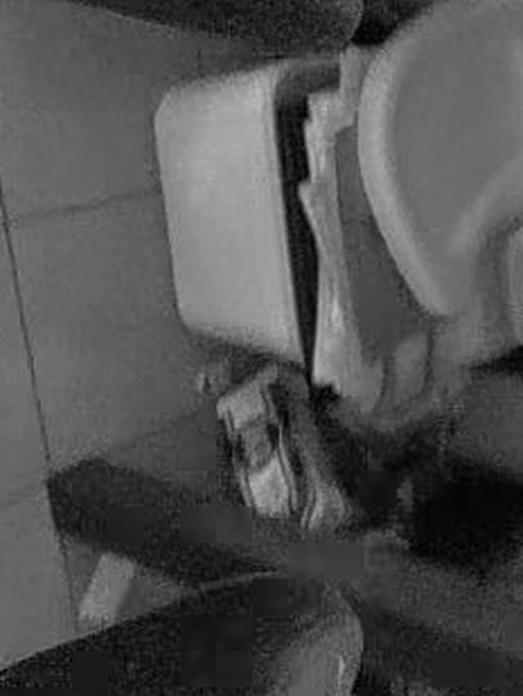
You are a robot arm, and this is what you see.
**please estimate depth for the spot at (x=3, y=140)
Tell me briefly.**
Maybe 95.2 cm.

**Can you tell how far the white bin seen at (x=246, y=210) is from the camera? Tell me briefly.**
Roughly 100.0 cm.

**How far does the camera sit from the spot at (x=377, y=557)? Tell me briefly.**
Around 75.7 cm.

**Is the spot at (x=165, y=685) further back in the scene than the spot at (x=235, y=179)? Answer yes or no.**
no

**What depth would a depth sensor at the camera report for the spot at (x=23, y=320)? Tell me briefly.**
It's roughly 99.3 cm from the lens.

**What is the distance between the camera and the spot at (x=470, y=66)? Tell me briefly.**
I'd say 99.0 cm.

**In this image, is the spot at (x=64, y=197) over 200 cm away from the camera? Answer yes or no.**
no

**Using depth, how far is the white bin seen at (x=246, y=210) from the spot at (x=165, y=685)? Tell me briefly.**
About 93.5 cm, straight-line.

